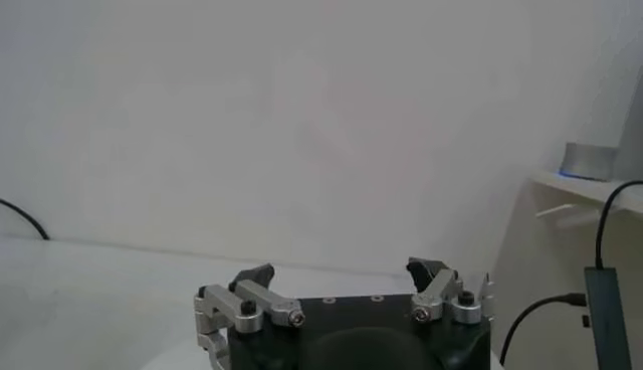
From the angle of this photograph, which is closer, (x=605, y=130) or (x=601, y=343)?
(x=601, y=343)

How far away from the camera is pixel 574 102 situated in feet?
1.721

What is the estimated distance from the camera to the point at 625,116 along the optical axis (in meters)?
0.528

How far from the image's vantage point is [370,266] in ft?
1.965

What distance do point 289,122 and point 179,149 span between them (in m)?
0.194

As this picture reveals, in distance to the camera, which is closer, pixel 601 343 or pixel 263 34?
pixel 601 343

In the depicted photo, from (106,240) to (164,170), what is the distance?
17.7 centimetres

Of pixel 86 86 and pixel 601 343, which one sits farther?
pixel 86 86

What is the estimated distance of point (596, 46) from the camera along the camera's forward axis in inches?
19.89

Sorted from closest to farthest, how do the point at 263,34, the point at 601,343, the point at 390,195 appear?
the point at 601,343
the point at 263,34
the point at 390,195

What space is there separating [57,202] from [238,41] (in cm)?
42.8

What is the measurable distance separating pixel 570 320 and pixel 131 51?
0.801 meters

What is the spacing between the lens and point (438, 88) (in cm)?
52.5

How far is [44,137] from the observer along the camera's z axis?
0.556m

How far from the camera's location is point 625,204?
0.360 metres

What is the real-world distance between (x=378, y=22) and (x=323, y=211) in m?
0.314

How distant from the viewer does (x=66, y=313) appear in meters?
0.403

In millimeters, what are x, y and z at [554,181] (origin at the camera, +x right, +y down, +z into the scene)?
(345, -15, 493)

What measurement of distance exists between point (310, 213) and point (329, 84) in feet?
0.710

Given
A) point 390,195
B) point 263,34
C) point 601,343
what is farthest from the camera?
point 390,195

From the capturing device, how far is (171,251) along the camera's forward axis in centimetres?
60.1

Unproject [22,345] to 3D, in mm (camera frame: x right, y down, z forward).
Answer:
(-318, 162, 346)

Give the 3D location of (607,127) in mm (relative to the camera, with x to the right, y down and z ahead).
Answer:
(460, -104, 532)
